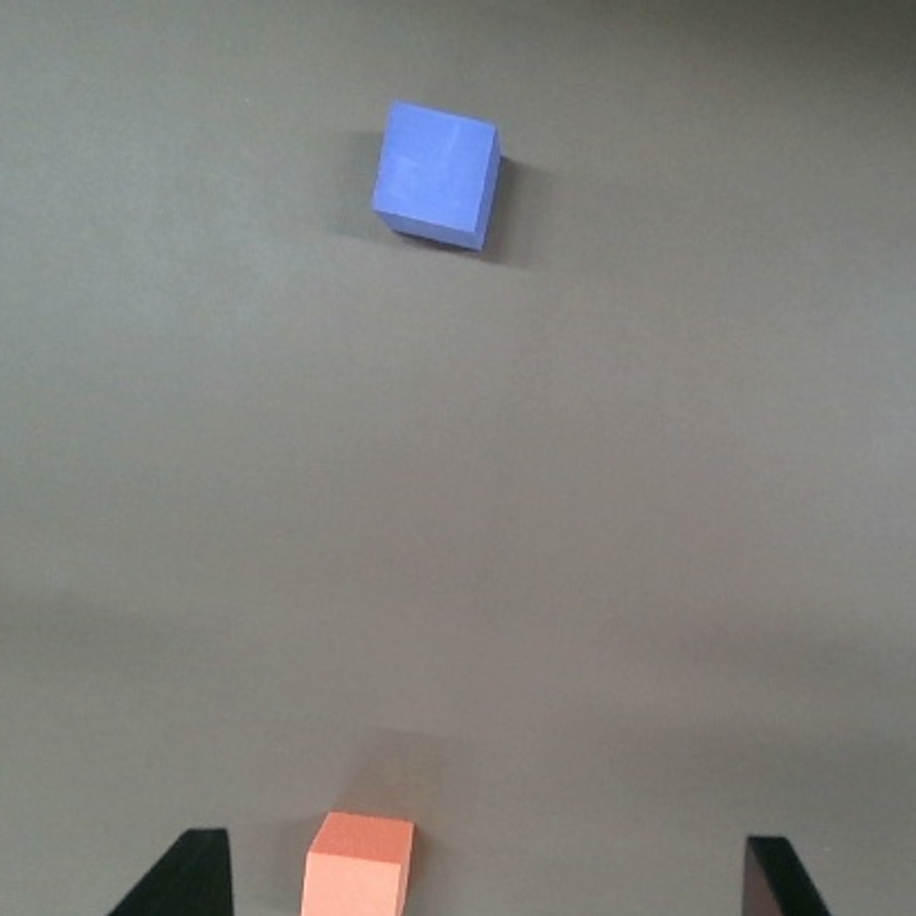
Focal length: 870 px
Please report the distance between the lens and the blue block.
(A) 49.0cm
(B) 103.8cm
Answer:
A
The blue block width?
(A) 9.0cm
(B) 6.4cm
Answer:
B
